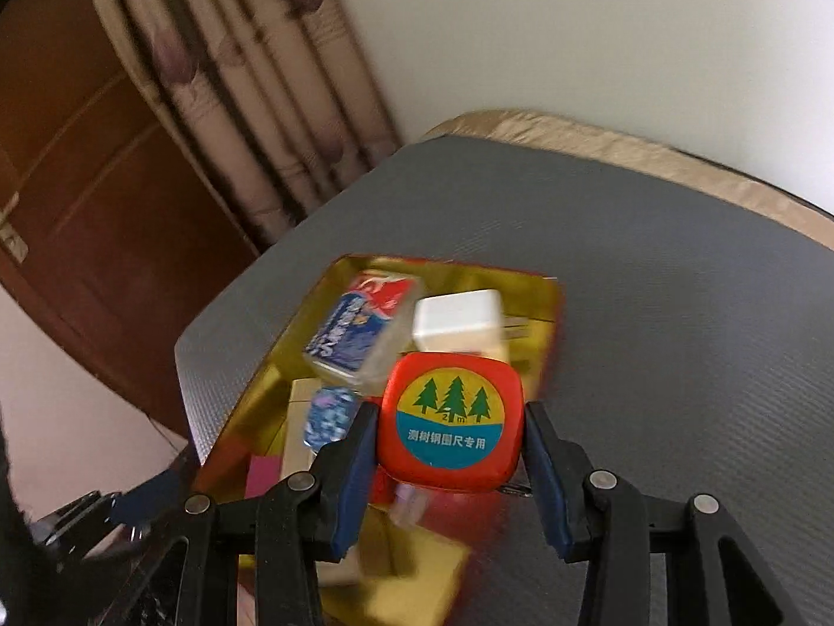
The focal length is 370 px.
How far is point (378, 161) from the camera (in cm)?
81.6
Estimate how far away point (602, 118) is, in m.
0.436
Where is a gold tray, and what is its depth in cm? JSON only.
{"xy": [259, 396], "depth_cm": 23.6}
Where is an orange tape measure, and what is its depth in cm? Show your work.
Location: (450, 425)
Edges: (380, 414), (522, 430)
Apparent span = sqrt((522 - 380)**2 + (430 - 414)**2) = 143 px
Physical span ~ 4.3 cm
Depth = focal length * physical span / apparent span = 370 * 4.3 / 143 = 11.1 cm
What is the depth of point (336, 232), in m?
0.432
